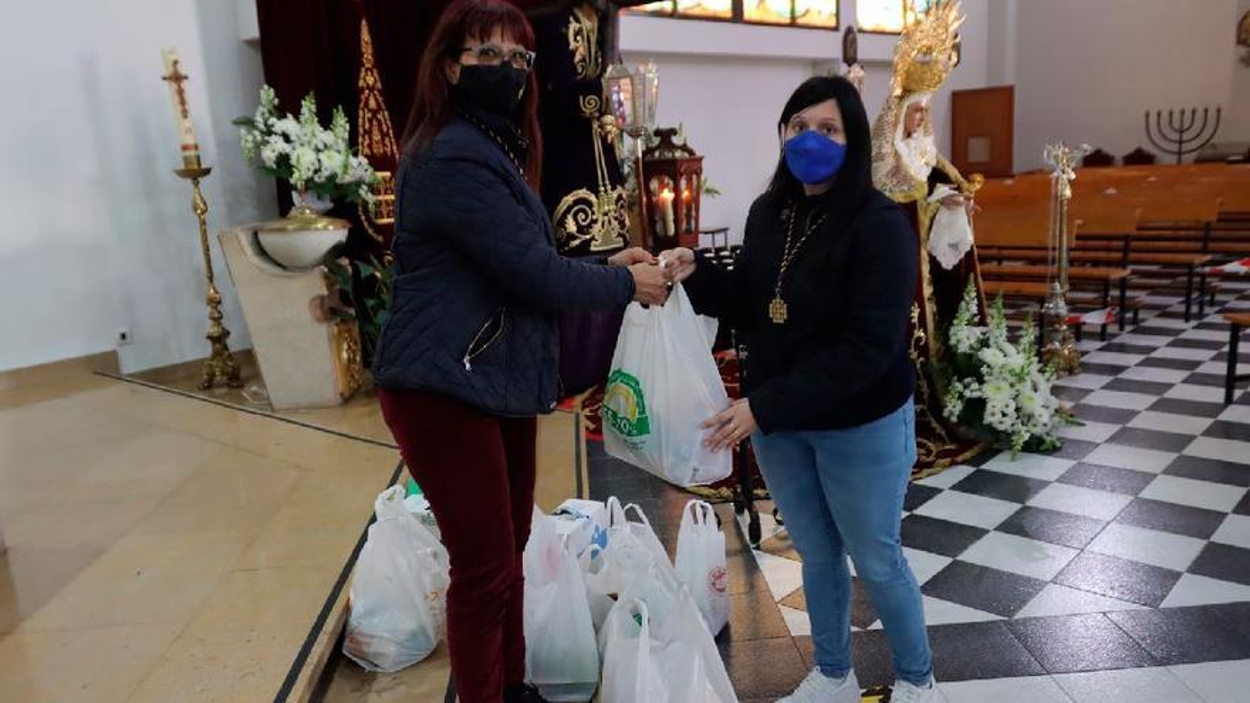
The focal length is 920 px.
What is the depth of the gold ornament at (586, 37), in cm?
436.3
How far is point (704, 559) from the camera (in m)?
2.34
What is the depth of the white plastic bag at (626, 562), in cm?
216.8
